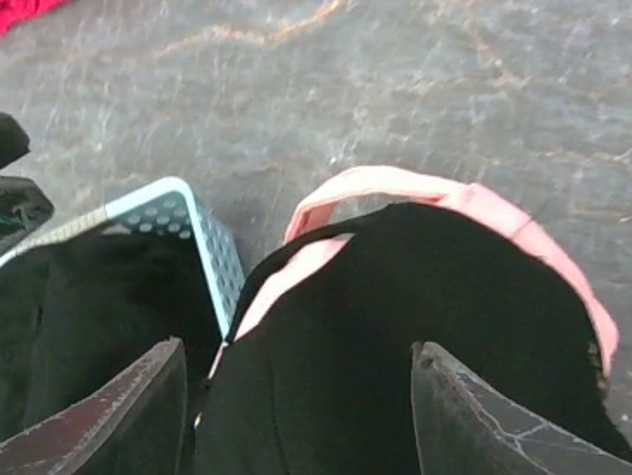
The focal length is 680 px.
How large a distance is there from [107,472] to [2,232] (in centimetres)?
11.7

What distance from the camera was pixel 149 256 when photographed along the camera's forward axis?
0.42 metres

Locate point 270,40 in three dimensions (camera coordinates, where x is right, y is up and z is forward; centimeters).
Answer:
(-3.8, 16.0, 56.5)

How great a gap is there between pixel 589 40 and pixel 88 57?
427 millimetres

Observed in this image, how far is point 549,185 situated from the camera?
456mm

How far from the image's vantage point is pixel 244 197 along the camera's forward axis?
1.742 ft

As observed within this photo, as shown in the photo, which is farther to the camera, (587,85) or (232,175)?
(232,175)

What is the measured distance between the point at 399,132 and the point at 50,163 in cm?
31.8

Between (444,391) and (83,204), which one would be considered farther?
(83,204)

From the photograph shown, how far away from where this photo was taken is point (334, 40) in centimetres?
54.5

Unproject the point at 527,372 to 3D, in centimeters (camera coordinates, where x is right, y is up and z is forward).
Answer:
(6.6, -4.2, 20.9)

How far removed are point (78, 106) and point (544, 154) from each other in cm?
40.5

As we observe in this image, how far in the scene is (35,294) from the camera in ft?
1.32

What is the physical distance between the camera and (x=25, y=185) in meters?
0.18

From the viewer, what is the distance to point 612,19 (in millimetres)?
476

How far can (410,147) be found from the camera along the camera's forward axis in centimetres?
49.7

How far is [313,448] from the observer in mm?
196

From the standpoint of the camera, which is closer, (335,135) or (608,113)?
(608,113)

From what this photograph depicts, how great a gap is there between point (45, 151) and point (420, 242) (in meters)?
0.48

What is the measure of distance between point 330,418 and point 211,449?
5.1 cm

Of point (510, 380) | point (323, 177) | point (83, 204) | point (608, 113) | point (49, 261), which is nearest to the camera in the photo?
point (510, 380)

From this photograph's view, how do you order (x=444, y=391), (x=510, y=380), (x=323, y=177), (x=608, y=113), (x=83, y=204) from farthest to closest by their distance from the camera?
1. (x=83, y=204)
2. (x=323, y=177)
3. (x=608, y=113)
4. (x=510, y=380)
5. (x=444, y=391)

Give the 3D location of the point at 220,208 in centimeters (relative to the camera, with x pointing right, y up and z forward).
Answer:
(-7.6, 2.2, 53.6)
